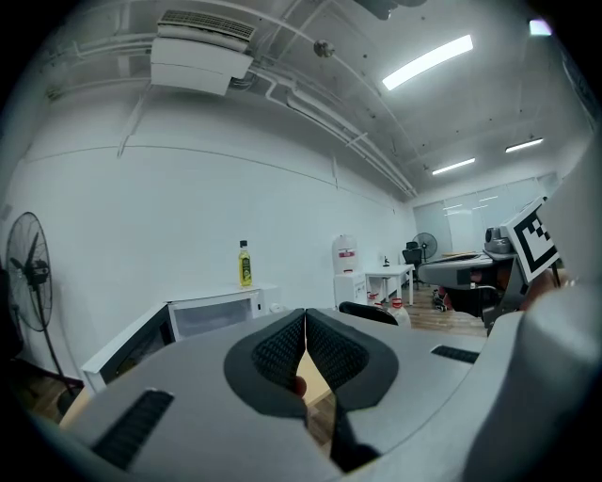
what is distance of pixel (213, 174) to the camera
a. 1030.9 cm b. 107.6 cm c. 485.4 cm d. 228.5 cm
b
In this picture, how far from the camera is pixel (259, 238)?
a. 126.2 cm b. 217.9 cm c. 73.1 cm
a
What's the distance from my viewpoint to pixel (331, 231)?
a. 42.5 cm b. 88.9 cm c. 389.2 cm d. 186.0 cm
d
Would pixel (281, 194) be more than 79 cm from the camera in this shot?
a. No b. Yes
b
